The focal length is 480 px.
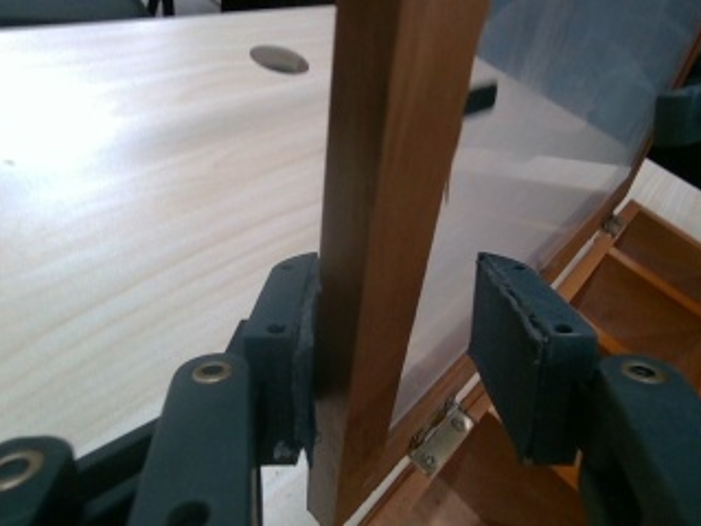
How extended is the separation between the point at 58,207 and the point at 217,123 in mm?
117

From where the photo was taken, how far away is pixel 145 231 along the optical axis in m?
0.227

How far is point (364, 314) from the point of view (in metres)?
0.066

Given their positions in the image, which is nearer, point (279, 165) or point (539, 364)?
point (539, 364)

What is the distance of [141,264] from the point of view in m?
0.213

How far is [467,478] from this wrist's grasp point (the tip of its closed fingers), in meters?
0.100

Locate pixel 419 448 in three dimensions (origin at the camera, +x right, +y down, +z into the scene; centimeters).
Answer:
(1.9, 5.2, 13.3)

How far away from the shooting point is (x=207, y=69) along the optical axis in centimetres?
35.1

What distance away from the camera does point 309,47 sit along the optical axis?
1.410ft

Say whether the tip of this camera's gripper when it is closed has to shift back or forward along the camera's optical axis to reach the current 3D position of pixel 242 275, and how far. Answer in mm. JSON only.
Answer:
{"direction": "forward", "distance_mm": 112}

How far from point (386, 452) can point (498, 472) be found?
8.1cm

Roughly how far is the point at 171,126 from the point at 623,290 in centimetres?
26.9

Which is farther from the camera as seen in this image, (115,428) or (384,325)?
(115,428)

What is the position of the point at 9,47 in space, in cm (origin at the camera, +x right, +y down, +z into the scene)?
(-21.9, -13.9, 30.0)

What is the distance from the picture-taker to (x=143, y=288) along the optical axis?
0.671 ft

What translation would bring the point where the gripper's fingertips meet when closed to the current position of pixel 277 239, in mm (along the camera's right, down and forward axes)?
(-48, -18, 135)

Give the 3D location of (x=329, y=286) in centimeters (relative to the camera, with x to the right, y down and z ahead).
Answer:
(-0.3, 0.3, 6.8)

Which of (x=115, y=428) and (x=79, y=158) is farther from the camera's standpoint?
(x=79, y=158)

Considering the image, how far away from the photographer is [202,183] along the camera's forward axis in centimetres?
26.2

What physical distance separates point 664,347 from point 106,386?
24.5 cm

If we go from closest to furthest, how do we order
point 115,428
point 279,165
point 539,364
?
point 539,364 < point 115,428 < point 279,165

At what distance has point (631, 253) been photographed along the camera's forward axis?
24.3 cm

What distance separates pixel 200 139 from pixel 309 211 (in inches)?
3.34

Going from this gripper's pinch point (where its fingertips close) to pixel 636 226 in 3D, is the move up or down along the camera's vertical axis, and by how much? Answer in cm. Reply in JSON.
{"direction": "up", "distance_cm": 2.7}

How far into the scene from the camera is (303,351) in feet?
0.244

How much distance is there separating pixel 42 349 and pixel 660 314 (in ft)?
0.880

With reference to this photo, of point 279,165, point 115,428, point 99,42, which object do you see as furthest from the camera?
point 99,42
